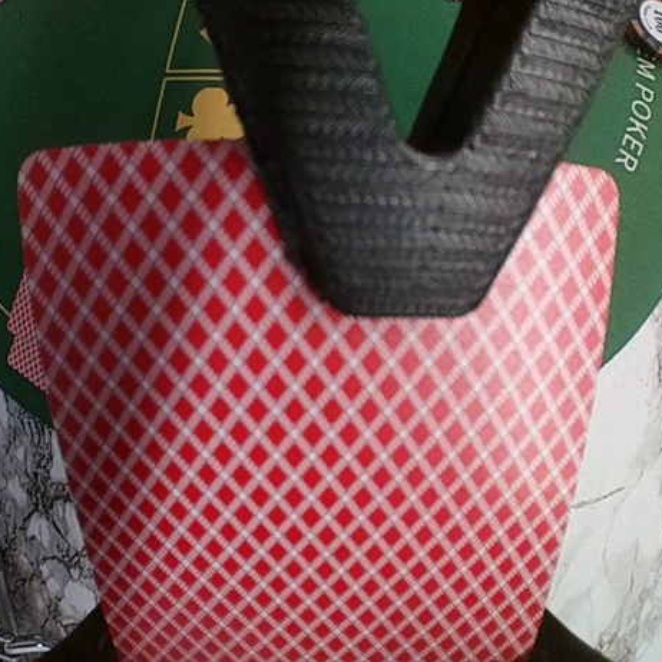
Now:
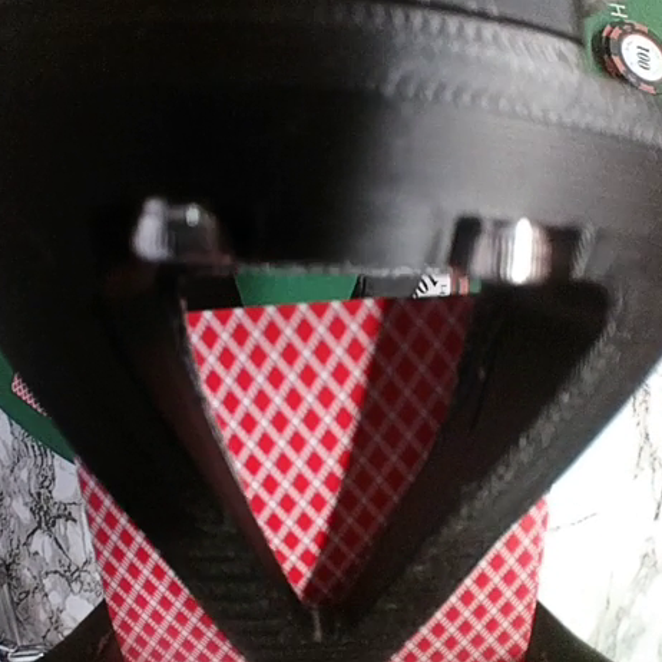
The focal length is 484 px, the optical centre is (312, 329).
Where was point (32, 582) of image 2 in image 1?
[29, 569]
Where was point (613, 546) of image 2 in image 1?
[638, 523]
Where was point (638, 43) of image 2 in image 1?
[655, 8]
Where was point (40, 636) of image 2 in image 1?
[38, 626]
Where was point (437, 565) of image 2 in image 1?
moved
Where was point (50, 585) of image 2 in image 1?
[48, 571]
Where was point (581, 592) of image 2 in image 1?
[605, 572]
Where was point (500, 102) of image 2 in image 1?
out of view
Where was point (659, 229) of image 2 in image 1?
out of view
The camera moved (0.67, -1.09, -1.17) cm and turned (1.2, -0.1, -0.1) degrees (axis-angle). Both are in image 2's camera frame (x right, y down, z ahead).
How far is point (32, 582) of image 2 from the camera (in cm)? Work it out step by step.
Match in image 1: (29, 569)
Lens distortion: too large to triangulate
Estimated depth ≈ 22.9 cm
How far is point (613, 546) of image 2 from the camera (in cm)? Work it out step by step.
Match in image 1: (638, 523)
Lens distortion: too large to triangulate
Estimated depth ≈ 19.4 cm
